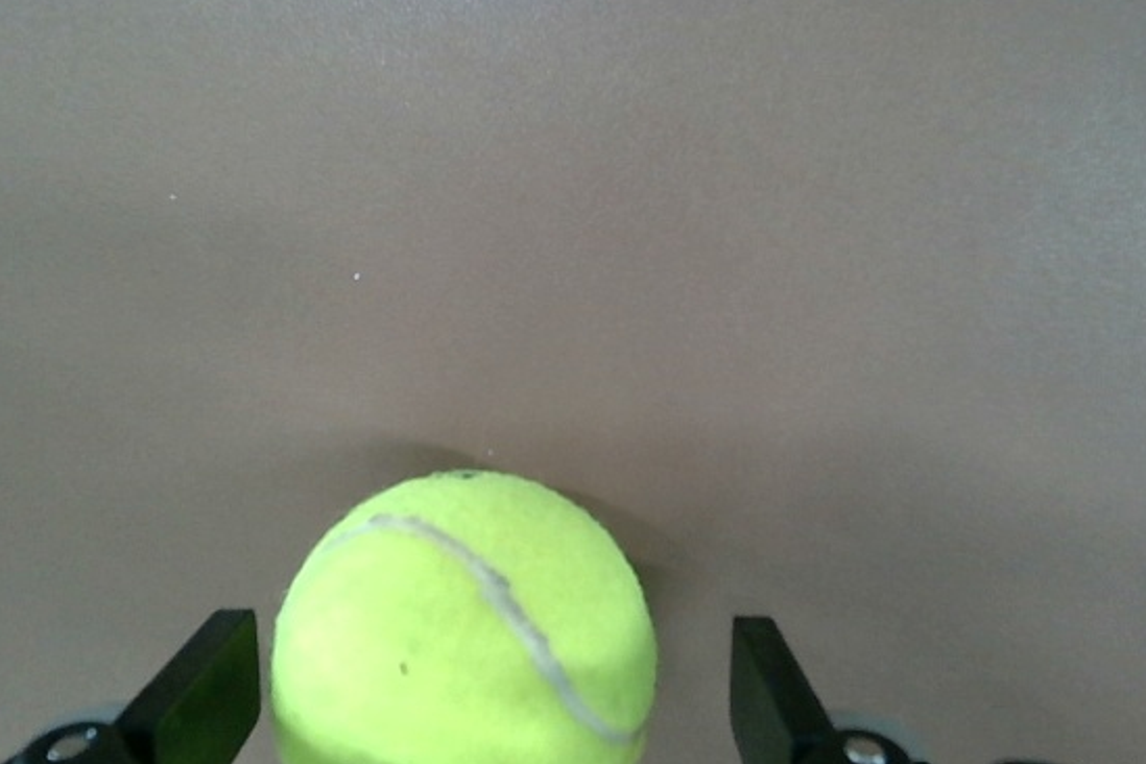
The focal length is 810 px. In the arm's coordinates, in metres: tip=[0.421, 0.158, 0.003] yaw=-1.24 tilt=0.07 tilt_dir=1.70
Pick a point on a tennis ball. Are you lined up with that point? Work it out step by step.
Tennis ball: at (464, 656)
Where the gripper would land: (501, 635)
Offset right in the picture ≈ -0.001 m
Offset up in the picture ≈ 0.016 m (as if seen from straight overhead; perspective puts the point's pixel below the landing spot)
Picture right, in the arm's axes = (cos(yaw), sin(yaw)) = (cos(-1.24), sin(-1.24)) = (0.325, -0.946)
Picture up, in the arm's axes = (-sin(yaw), cos(yaw)) = (0.946, 0.325)
Move = offset right × picture right + offset up × picture up = -0.001 × (0.325, -0.946) + 0.016 × (0.946, 0.325) = (0.015, 0.006) m
New position = tip + move = (0.421, 0.158) + (0.015, 0.006) = (0.436, 0.164) m
Distance to move = √(0.015² + 0.006²) = 0.016 m
Lined up (within 0.02 m)? 0.016 < 0.02, so yes
